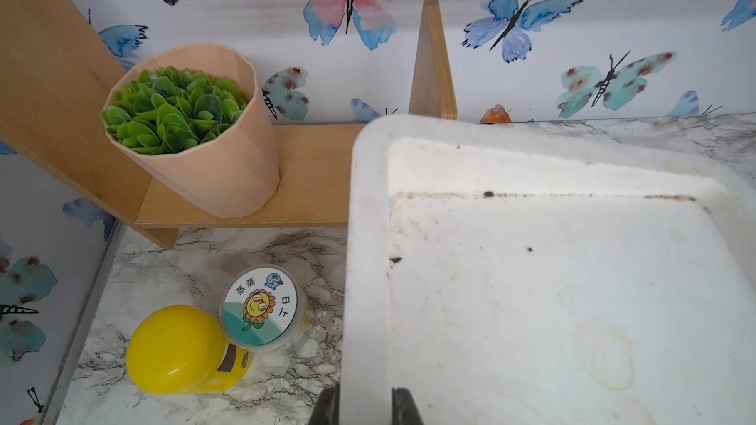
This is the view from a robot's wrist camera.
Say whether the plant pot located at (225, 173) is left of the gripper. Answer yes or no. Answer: Yes.
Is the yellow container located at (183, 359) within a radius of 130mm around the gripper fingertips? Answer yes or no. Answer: No.
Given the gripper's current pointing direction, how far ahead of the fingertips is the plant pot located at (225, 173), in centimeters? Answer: Around 19.0cm.
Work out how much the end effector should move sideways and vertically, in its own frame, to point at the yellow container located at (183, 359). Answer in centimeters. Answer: 15.0cm to the left, 10.3cm down.
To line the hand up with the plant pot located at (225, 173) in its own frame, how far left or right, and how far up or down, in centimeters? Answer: 12.2cm to the left, 2.5cm up.
